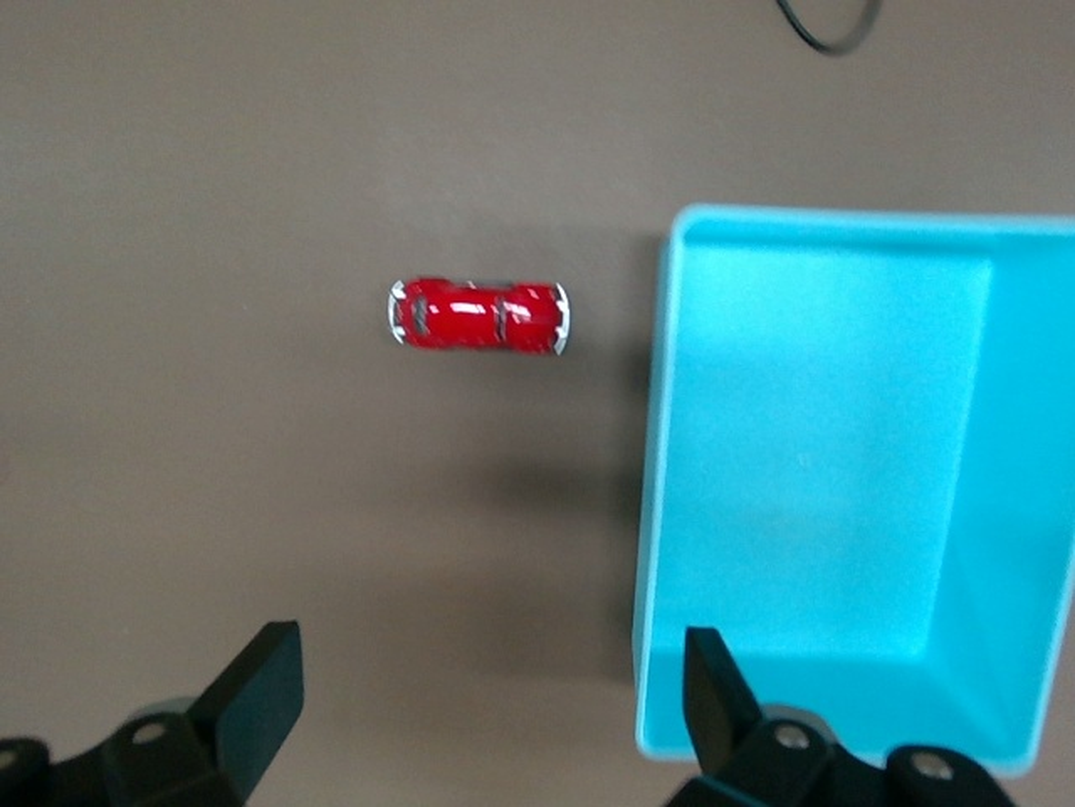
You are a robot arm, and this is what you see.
Of the toy and the box, the one with the larger depth is the box.
The real width of the toy is roughly 3.8 cm.
The estimate for the length of the toy is 11.8 cm.
